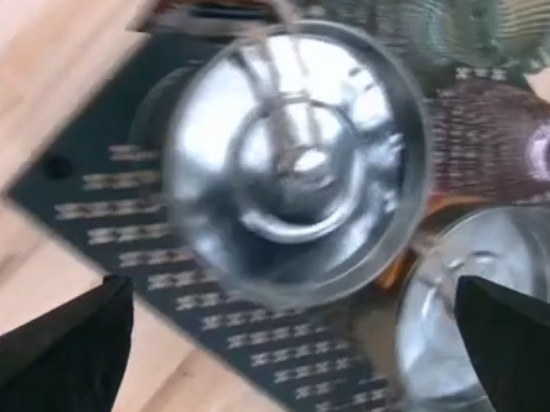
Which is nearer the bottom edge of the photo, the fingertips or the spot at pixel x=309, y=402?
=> the spot at pixel x=309, y=402
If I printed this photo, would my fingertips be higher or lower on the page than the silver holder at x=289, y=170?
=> lower
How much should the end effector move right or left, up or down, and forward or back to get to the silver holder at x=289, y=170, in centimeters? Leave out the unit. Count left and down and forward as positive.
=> 0.1, -2.3, 3.3
